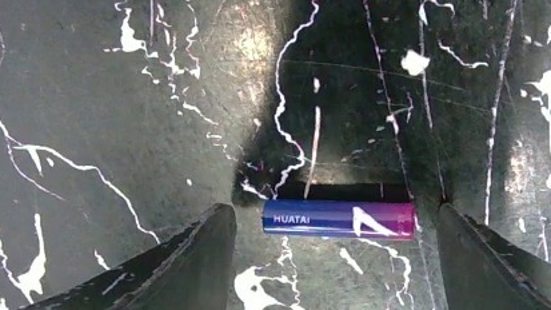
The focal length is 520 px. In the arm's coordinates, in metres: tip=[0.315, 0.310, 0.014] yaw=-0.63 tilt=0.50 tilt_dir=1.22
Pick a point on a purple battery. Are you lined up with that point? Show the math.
Purple battery: pixel (379, 221)
Where the gripper would land: (337, 222)
Gap right in the picture ≈ 0.012 m
Gap up in the picture ≈ 0.002 m
Picture right, in the arm's axes = (cos(yaw), sin(yaw)) = (cos(-0.63), sin(-0.63)) = (0.808, -0.589)
Picture up, in the arm's axes = (-sin(yaw), cos(yaw)) = (0.589, 0.808)
Move = gap right · picture right + gap up · picture up = 0.012 · (0.808, -0.589) + 0.002 · (0.589, 0.808) = (0.011, -0.005) m
Target = tip + move = (0.315, 0.310) + (0.011, -0.005) = (0.326, 0.305) m
Distance to move = √(0.011² + (-0.005)²) = 0.012 m
Lined up (within 0.02 m)? 0.012 < 0.02, so yes
